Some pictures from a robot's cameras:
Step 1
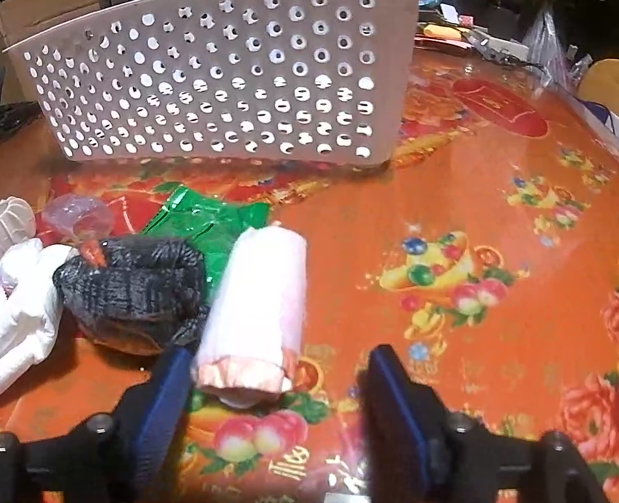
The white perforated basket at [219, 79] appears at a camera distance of 18 cm.
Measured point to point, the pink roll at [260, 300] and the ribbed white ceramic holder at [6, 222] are 17 cm apart.
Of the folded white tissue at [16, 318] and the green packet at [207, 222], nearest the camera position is the folded white tissue.
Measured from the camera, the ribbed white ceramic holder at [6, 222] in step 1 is 16 cm away.
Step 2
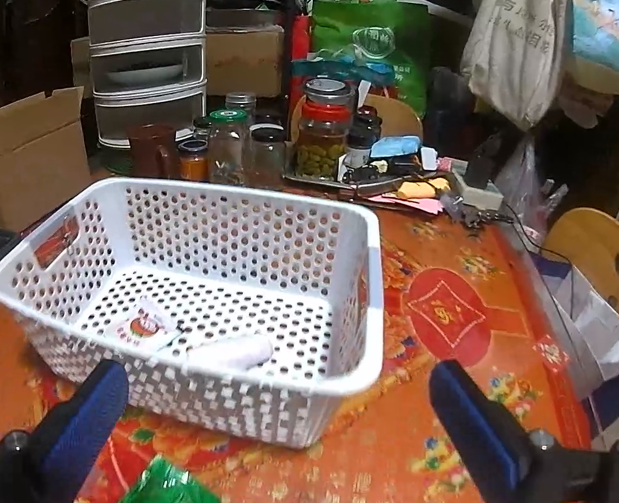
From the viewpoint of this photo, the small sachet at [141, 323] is 33 cm away.
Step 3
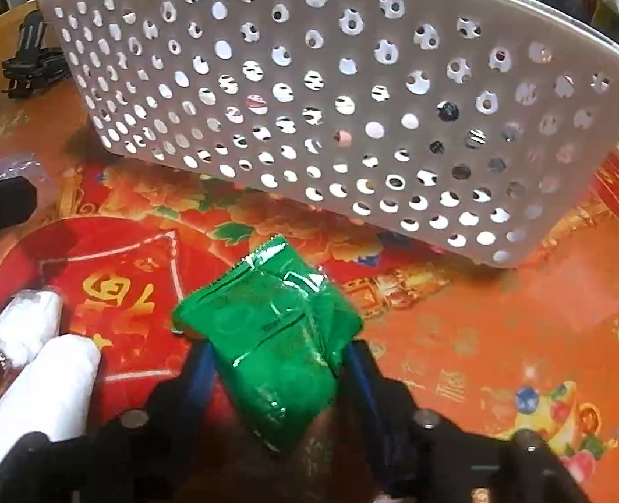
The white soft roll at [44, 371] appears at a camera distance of 9 cm.
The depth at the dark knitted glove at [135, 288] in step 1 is 11 cm.
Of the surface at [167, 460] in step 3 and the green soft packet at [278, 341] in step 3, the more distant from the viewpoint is the green soft packet at [278, 341] in step 3.
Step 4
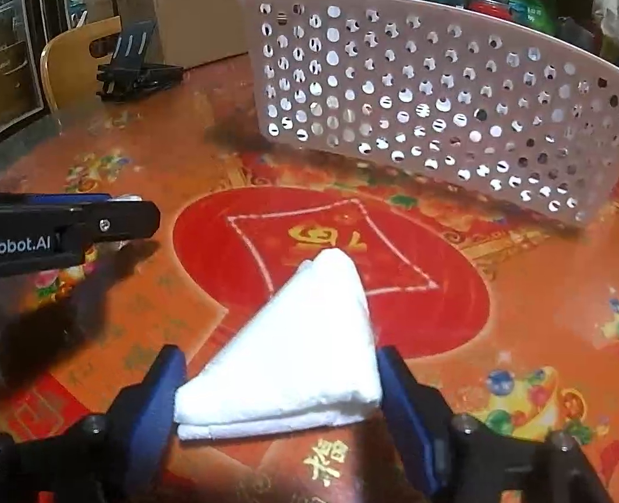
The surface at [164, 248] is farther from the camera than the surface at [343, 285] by 5 cm.
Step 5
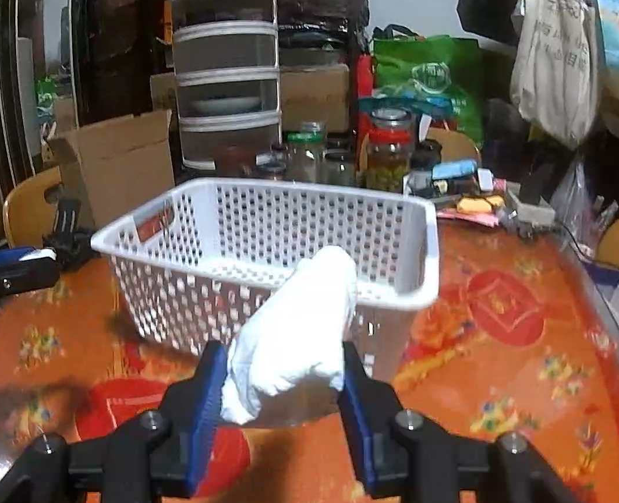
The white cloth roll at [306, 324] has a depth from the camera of 11 cm.
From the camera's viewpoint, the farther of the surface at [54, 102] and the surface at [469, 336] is the surface at [54, 102].
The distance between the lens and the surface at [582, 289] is 44 cm.
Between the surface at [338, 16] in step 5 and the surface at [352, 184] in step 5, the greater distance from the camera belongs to the surface at [338, 16] in step 5.
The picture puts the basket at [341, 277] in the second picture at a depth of 37 cm.
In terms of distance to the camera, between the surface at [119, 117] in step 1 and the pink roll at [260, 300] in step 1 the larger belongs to the surface at [119, 117] in step 1.
